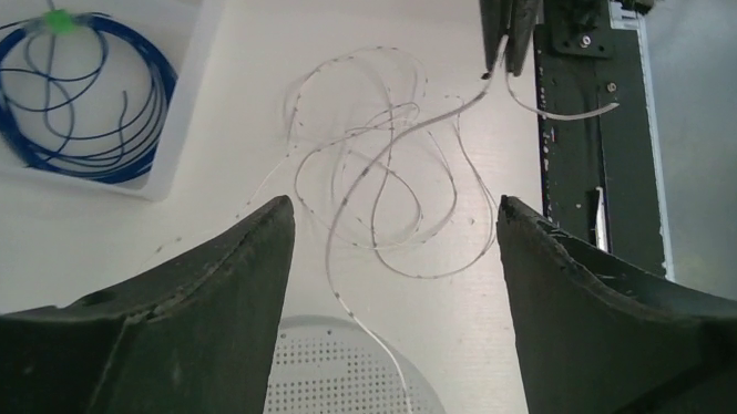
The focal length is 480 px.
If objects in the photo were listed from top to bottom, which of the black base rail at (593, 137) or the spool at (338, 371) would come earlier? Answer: the black base rail
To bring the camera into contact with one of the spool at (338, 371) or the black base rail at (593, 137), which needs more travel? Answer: the black base rail
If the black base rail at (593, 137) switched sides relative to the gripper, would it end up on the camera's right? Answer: no
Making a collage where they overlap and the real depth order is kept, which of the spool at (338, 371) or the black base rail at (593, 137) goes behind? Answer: the black base rail
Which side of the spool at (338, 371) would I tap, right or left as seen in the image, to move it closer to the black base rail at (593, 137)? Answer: left
